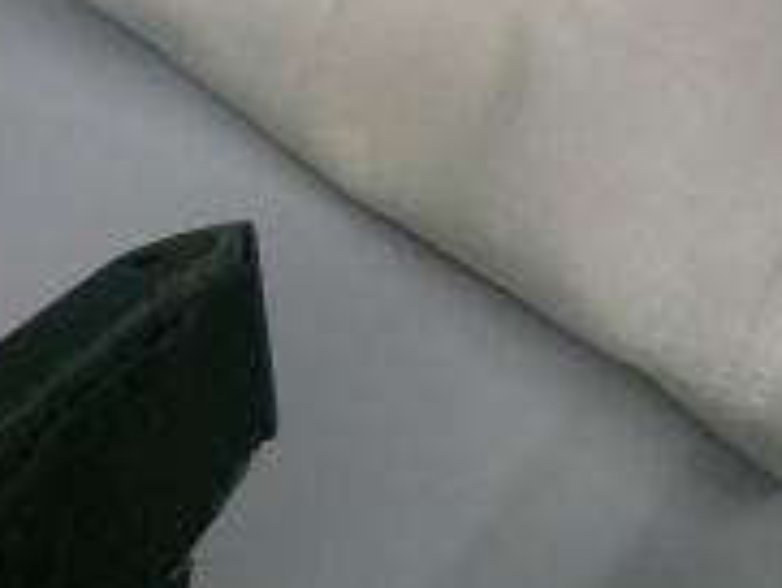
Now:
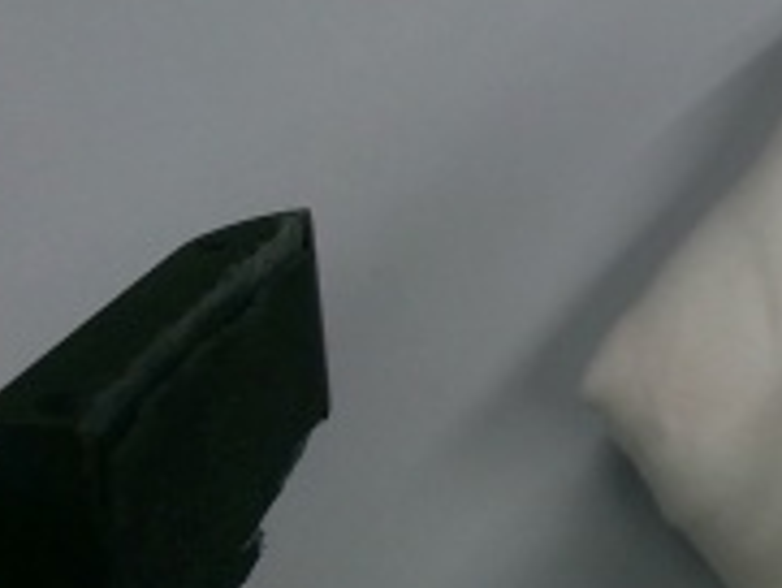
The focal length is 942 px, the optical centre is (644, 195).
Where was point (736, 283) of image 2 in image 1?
out of view
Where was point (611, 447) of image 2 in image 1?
out of view
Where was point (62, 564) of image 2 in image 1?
on the gripper
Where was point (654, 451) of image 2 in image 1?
out of view
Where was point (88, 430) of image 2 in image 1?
on the gripper
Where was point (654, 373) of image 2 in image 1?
out of view
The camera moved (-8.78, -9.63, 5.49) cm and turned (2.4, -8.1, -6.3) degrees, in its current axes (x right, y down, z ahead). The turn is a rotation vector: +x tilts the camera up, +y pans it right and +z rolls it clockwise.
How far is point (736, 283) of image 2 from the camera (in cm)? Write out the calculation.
Match in image 1: out of view, so can't triangulate
Depth by eye ~ 13.1 cm
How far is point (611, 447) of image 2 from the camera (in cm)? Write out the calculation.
Match in image 1: out of view, so can't triangulate
Depth by eye ~ 15.4 cm
